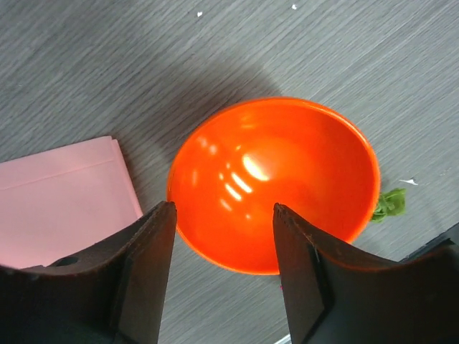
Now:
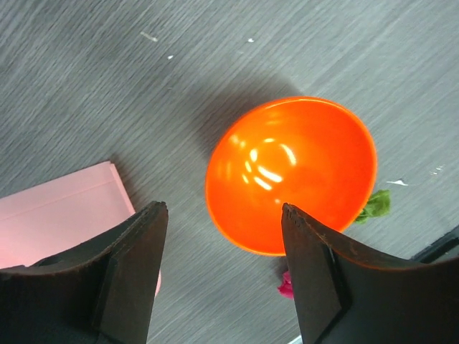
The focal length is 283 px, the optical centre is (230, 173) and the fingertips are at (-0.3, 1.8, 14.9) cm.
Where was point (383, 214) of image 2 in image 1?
[399, 213]
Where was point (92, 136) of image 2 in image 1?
[90, 103]
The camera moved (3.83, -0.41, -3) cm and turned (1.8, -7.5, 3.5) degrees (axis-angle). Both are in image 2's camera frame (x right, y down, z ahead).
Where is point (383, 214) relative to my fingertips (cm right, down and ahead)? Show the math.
Same point in image 1: (399, 213)
Lens distortion: small
Without the rotation = (399, 213) rotated by (-1.8, 7.5, -3.5) degrees = (458, 214)
Shift in x = 458 - 383 = 75 px
Pixels from centre = 458 - 230 = 228 px
Depth = (focal length * move right - pixels from centre * move ahead) / shift = (283 * 3.83 - 228 * (-3)) / 75 = (1083.89 - (-684)) / 75 = 1767.89 / 75 = 23.6 cm
Right of the camera ≈ 13.0 cm
Down from the camera ≈ 3.5 cm
From the fingertips = (right, down, depth) - fingertips = (13.0, 3.5, 23.6) - (-0.3, 1.8, 14.9) = (13.3, 1.7, 8.7) cm
If I closed now, would that point be between the fingertips? no
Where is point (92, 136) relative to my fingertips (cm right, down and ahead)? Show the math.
Same point in image 1: (90, 103)
Lens distortion: small
Without the rotation = (90, 103) rotated by (-1.8, 7.5, -3.5) degrees = (131, 123)
Shift in x = 131 - 92 = 39 px
Pixels from centre = 131 - 230 = -99 px
Depth = (focal length * move right - pixels from centre * move ahead) / shift = (283 * 3.83 - (-99) * (-3)) / 39 = (1083.89 - 297) / 39 = 786.89 / 39 = 20.2 cm
Right of the camera = (x - centre x) * depth / focal length = (92 - 230) * 20.2 / 283 = -9.9 cm
Down from the camera = (y - centre y) * depth / focal length = (136 - 173) * 20.2 / 283 = -2.6 cm
From the fingertips = (right, down, depth) - fingertips = (-9.9, -2.6, 20.2) - (-0.3, 1.8, 14.9) = (-9.6, -4.4, 5.3) cm
If I closed now, would that point be between the fingertips? no
